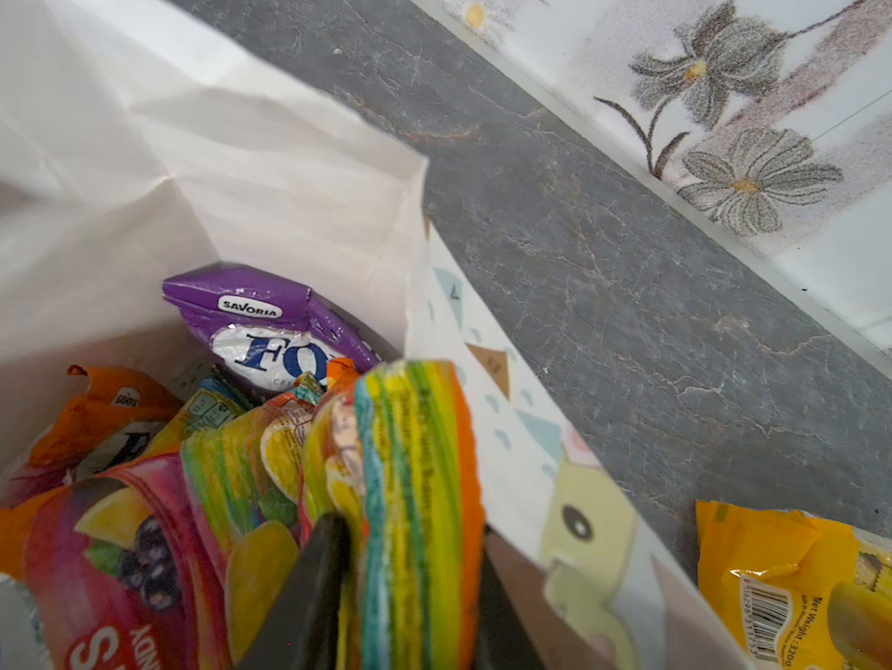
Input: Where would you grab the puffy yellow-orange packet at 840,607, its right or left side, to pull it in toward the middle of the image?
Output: left
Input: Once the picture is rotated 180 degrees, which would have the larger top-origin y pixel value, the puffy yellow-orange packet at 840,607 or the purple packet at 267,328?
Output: the purple packet
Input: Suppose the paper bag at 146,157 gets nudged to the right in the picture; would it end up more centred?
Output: yes
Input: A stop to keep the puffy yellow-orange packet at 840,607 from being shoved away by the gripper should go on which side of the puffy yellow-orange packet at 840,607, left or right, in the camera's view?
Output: right
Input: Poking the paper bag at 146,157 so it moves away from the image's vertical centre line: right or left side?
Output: right
